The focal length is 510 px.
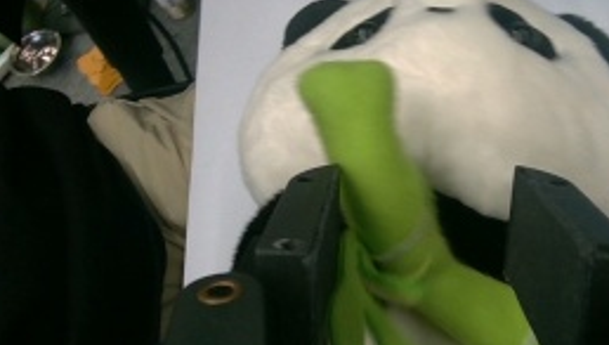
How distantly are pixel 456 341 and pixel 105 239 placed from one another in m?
0.294

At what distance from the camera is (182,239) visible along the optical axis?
0.412 m

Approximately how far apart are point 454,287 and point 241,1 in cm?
26.0

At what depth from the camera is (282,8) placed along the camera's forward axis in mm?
312

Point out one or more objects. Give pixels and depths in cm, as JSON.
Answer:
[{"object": "green bamboo sprig", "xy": [395, 228], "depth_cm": 10.6}]

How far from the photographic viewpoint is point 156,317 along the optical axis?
14.58 inches

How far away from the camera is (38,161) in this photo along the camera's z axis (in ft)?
1.220

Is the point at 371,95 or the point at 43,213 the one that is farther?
the point at 43,213

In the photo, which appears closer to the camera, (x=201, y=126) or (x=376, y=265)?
(x=376, y=265)

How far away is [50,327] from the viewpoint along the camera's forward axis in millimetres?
325

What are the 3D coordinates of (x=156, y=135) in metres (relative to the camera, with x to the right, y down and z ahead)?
(-0.113, -0.029, 0.419)

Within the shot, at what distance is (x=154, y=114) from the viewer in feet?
1.437

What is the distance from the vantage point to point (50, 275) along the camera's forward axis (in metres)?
0.334

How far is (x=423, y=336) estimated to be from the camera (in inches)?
4.62

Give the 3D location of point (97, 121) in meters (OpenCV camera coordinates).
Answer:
(-0.162, -0.041, 0.432)

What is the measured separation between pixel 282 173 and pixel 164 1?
1.227 metres

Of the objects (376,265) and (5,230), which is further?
(5,230)
